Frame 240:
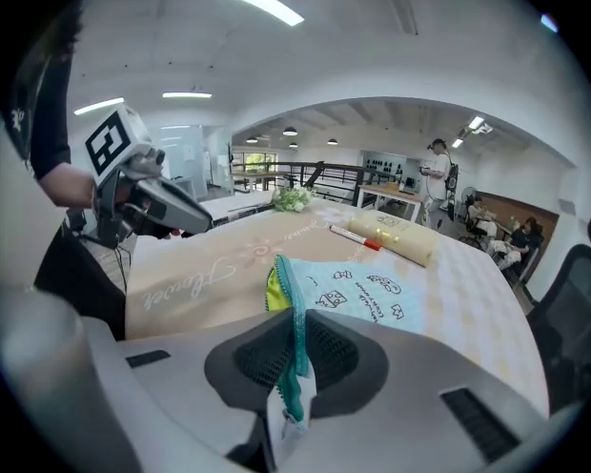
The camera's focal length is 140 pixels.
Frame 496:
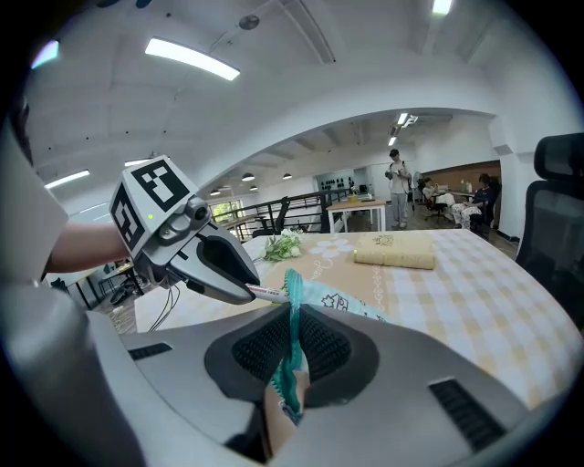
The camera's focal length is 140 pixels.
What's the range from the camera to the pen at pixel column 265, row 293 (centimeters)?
16 cm.
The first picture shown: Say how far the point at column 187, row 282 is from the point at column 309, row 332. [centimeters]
That's roughly 22 cm.
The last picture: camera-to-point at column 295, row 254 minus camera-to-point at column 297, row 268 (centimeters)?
Looks like 8 cm.
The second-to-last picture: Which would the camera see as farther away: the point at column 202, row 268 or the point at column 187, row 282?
My answer is the point at column 202, row 268.
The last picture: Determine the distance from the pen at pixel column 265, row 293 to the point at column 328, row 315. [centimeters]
Around 9 cm, point to point.
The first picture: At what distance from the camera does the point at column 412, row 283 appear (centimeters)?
Its depth is about 21 cm.
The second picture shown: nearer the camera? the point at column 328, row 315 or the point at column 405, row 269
It looks like the point at column 328, row 315 is nearer.
